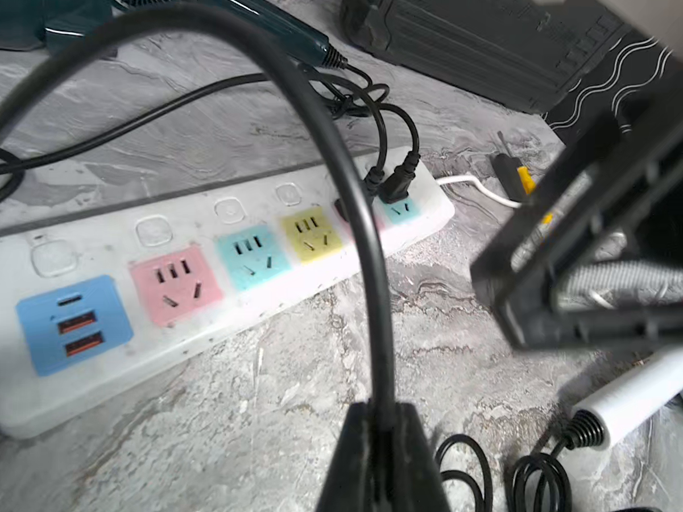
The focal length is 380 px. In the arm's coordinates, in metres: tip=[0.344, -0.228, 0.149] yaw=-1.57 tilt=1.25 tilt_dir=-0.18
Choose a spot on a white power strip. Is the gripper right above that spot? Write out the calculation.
White power strip: pixel (203, 267)
Going straight down, the gripper lands at: (251, 501)
Offset right in the picture ~ -0.055 m
Offset up in the picture ~ 0.091 m
Picture right, in the arm's axes = (cos(yaw), sin(yaw)) = (cos(-1.57), sin(-1.57)) = (0.001, -1.000)
Picture up, in the arm's axes = (-sin(yaw), cos(yaw)) = (1.000, 0.001)
Move = offset right * picture right + offset up * picture up = -0.055 * (0.001, -1.000) + 0.091 * (1.000, 0.001) = (0.091, 0.055) m
New position = tip + move = (0.344, -0.228) + (0.091, 0.055) = (0.435, -0.173) m
Length of the move = sqrt(0.091**2 + 0.055**2) = 0.106 m
Lined up (within 0.02 m)? 0.106 >= 0.02, so no
